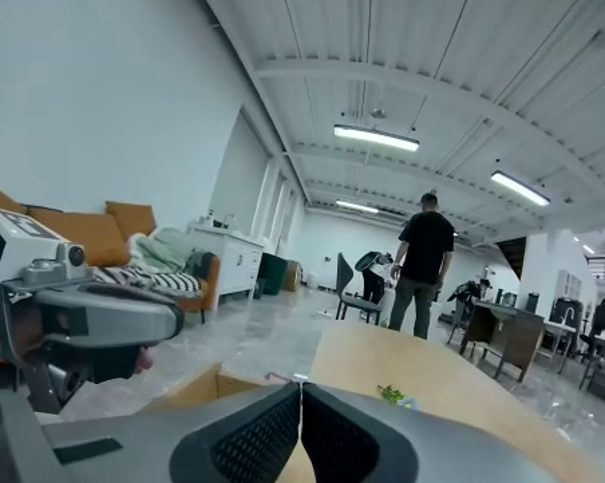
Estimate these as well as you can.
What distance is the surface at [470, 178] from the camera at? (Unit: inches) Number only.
120.9
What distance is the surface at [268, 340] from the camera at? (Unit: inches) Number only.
56.7
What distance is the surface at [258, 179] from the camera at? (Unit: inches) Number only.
145.9
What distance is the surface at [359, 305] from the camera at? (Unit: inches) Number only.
64.7
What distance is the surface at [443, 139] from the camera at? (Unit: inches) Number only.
100.2
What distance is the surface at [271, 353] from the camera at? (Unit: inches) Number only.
47.9
